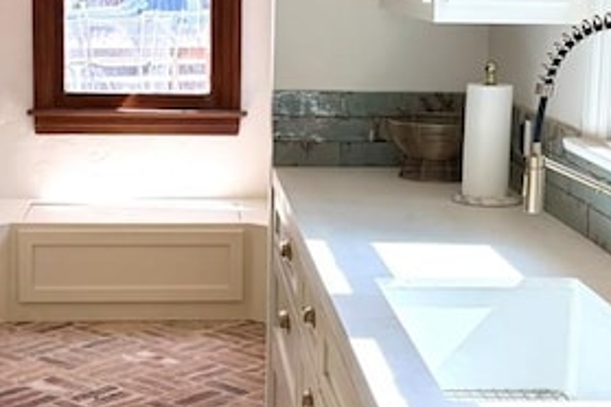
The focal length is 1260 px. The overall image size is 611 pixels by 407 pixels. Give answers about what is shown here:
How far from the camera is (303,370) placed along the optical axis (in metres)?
2.84

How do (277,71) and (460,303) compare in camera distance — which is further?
(277,71)

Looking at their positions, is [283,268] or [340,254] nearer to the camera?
[340,254]

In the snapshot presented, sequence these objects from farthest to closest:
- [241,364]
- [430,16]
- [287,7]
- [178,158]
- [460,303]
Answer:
[178,158], [241,364], [287,7], [430,16], [460,303]

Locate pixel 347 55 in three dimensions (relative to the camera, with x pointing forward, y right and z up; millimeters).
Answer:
(3815, 126, 448)

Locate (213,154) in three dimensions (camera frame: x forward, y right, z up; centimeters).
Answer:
(597, -44, 23)

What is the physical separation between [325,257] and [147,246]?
2.84 m

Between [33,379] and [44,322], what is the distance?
0.72 meters

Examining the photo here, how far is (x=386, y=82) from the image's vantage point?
384 cm

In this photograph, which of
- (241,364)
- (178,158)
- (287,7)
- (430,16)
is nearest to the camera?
(430,16)

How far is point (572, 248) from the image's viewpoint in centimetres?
282

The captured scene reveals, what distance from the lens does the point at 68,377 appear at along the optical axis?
188 inches

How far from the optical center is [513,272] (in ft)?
8.36

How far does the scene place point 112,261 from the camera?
213 inches

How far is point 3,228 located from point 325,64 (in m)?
2.09

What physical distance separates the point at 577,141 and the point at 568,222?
200mm

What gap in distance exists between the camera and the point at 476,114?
3343 mm

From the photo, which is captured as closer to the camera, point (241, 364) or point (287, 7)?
point (287, 7)

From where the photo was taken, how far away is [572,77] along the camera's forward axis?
3178 millimetres

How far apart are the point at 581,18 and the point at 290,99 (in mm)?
1029

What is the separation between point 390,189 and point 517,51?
1.84ft

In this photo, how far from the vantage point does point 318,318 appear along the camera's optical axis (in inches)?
99.1

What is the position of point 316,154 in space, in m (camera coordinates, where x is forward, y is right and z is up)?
(3.86, 0.03, 0.15)
